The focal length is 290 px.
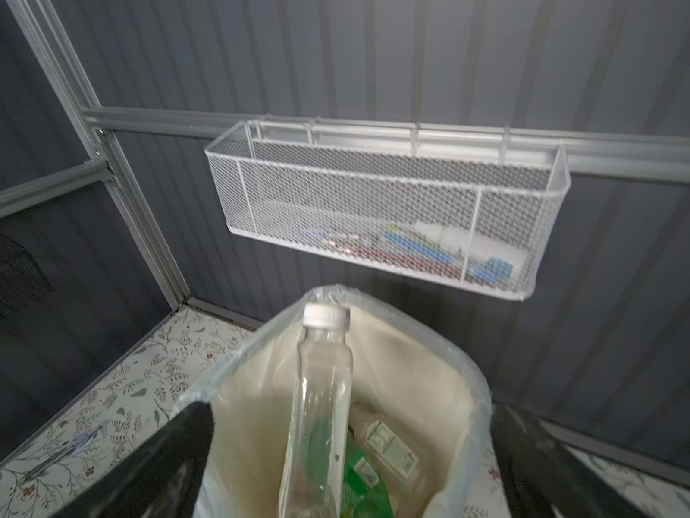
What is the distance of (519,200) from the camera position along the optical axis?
23.2 cm

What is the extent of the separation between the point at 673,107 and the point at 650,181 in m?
0.065

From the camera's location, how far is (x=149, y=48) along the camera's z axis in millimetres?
464

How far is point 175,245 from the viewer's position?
766 mm

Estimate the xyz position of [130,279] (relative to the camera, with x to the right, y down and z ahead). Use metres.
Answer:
(-0.541, 0.048, 0.754)

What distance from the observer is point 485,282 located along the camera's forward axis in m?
0.285

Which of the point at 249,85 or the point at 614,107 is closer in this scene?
the point at 614,107

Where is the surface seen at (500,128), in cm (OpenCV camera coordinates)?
(17.3, -13.6, 31.4)

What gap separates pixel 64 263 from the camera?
2.038 feet

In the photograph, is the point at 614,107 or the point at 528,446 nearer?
the point at 528,446

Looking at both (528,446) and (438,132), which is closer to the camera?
(528,446)

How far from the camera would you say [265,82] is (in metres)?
0.408

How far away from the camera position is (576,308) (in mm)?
391

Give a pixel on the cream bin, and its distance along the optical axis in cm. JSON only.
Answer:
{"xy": [402, 359], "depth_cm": 35.8}

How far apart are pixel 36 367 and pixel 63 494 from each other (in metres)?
0.256

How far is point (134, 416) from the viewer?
591 millimetres

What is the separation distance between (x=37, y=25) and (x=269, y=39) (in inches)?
18.21

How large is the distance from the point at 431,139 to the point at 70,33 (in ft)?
2.188

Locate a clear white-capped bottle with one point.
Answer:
(321, 394)
